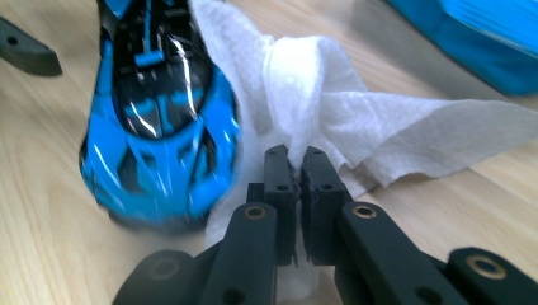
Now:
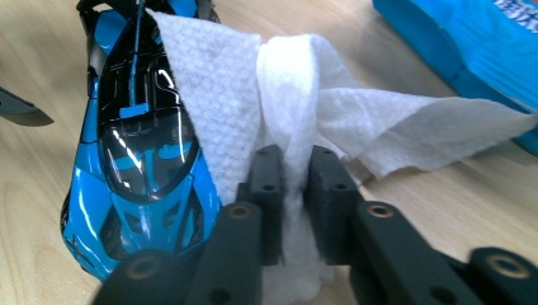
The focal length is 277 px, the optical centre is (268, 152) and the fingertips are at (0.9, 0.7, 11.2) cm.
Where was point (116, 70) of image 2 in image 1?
[129, 25]
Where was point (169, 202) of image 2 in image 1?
[182, 142]
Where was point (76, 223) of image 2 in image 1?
[94, 160]
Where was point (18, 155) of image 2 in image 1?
[30, 113]
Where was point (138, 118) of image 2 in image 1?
[152, 67]
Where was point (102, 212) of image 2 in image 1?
[118, 151]
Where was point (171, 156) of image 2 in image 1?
[184, 101]
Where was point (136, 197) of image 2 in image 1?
[150, 138]
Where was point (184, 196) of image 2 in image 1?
[197, 137]
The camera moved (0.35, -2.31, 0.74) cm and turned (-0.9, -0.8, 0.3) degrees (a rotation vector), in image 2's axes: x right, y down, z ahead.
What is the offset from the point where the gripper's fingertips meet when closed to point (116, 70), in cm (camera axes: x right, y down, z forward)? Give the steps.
Match in image 1: (129, 25)
Lens distortion: small
Without the rotation = (129, 25) rotated by (0.9, 0.8, -0.3) degrees = (132, 21)
Disparity in y = 21 - 70 = -49 px
Pixels from centre = 21 - 152 = -131 px
Depth = (focal length * move down - pixels from centre * move ahead) / disparity = (277 * (-2.31) - (-131) * 0.74) / (-49) = (-639.87 - (-96.94)) / (-49) = -542.93 / (-49) = 11.1 cm
Right of the camera = (x - centre x) * depth / focal length = (116 - 268) * 11.1 / 277 = -6.1 cm
Down from the camera = (y - centre y) * depth / focal length = (70 - 152) * 11.1 / 277 = -3.3 cm
From the fingertips = (right, down, depth) - fingertips = (-6.1, -3.3, 11.1) - (0.9, 0.7, 11.2) = (-7.0, -4.0, -0.1) cm
Between the fingers? no
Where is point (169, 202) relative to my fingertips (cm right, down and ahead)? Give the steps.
Match in image 1: (182, 142)
Lens distortion: small
Without the rotation = (182, 142) rotated by (0.9, 0.8, -0.3) degrees = (186, 138)
Disparity in y = 138 - 202 = -64 px
Pixels from centre = 138 - 152 = -14 px
Depth = (focal length * move down - pixels from centre * move ahead) / disparity = (277 * (-2.31) - (-14) * 0.74) / (-64) = (-639.87 - (-10.36)) / (-64) = -629.51 / (-64) = 9.8 cm
Right of the camera = (x - centre x) * depth / focal length = (169 - 268) * 9.8 / 277 = -3.5 cm
Down from the camera = (y - centre y) * depth / focal length = (202 - 152) * 9.8 / 277 = 1.8 cm
From the fingertips = (right, down, depth) - fingertips = (-3.5, 1.8, 9.8) - (0.9, 0.7, 11.2) = (-4.4, 1.1, -1.4) cm
Between the fingers? maybe
